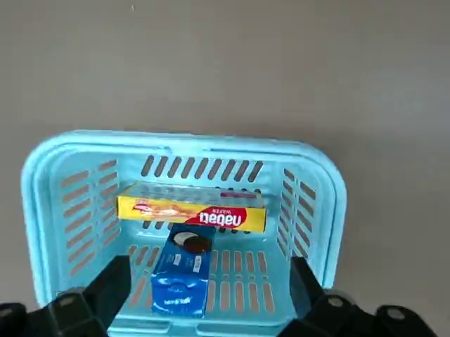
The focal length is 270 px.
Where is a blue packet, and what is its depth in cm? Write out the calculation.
Position in the image: (179, 274)
Opposite edges: (156, 266), (209, 273)
Size in the image = sqrt((209 - 156)^2 + (273 - 266)^2) = 53 px
Physical size: about 6.0 cm
Distance from the camera = focal length * physical size / size in the image = 270 * 6.0 / 53 = 30.6 cm
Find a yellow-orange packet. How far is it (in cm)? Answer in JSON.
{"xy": [191, 208], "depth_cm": 35.6}
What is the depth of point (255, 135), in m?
0.433
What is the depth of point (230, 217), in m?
0.358
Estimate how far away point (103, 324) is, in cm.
11.0
